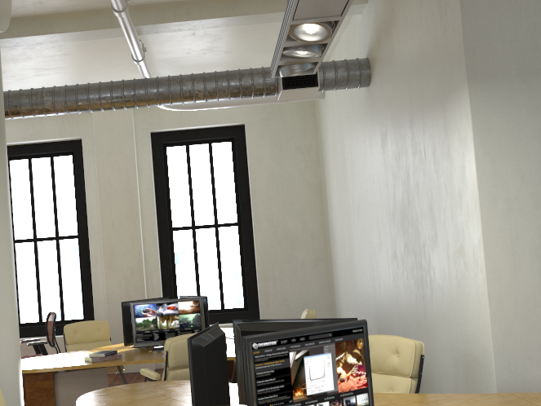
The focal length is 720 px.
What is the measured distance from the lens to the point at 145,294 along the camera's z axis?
454 inches

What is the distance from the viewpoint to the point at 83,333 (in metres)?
9.17

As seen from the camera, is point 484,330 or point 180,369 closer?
point 484,330

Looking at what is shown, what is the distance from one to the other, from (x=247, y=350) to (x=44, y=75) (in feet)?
24.8

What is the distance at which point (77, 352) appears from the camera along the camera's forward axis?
8.10 m

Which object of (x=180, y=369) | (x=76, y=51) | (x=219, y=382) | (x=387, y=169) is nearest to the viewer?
(x=219, y=382)

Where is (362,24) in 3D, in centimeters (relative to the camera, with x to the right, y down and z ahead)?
(99, -197, 835)

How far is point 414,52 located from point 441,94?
0.78 meters

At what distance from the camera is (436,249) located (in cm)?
622

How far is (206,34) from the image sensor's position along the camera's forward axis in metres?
8.90

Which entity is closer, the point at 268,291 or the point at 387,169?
the point at 387,169

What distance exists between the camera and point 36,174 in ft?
59.5

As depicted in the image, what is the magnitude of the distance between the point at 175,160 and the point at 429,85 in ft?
45.7

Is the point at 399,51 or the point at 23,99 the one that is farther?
the point at 23,99

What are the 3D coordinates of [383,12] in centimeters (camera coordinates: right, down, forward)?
(108, -185, 740)

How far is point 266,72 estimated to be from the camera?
8033 millimetres

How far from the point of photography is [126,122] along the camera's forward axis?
11.8 meters

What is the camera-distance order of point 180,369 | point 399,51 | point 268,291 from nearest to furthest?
point 180,369
point 399,51
point 268,291

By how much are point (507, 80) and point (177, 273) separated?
581 inches

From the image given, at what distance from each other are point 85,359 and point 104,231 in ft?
14.9

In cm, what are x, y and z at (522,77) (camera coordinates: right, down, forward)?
(170, -85, 530)

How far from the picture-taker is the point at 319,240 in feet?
39.6

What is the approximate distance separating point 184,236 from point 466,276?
1435 centimetres
